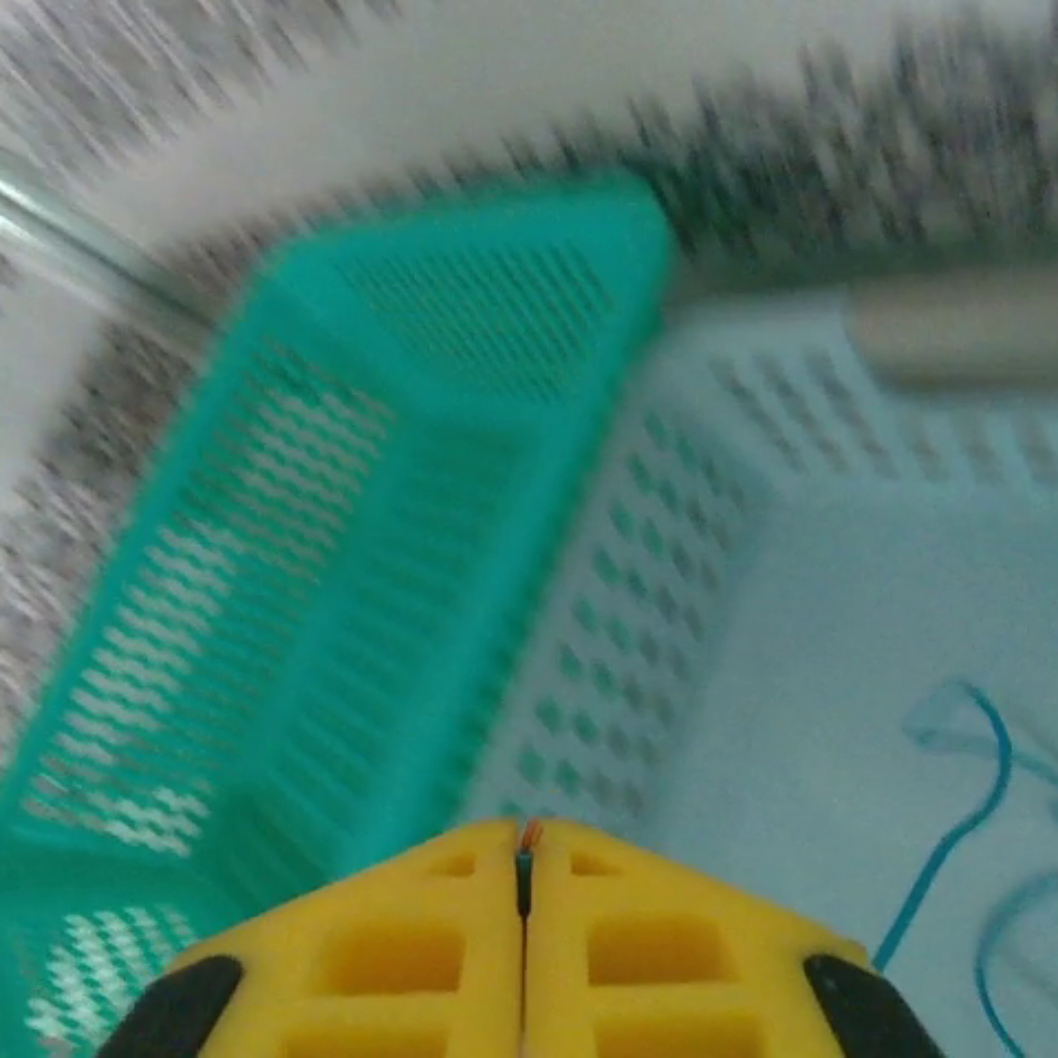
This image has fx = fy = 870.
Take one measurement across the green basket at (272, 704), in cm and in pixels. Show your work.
True span ≈ 34.4 cm
Opposite edges: (130, 1004), (513, 193)
Span in the image = sqrt((513 - 130)^2 + (1004 - 193)^2) = 897 px
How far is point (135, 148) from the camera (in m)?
0.429
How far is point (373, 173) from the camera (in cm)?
36.5
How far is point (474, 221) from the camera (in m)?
0.300
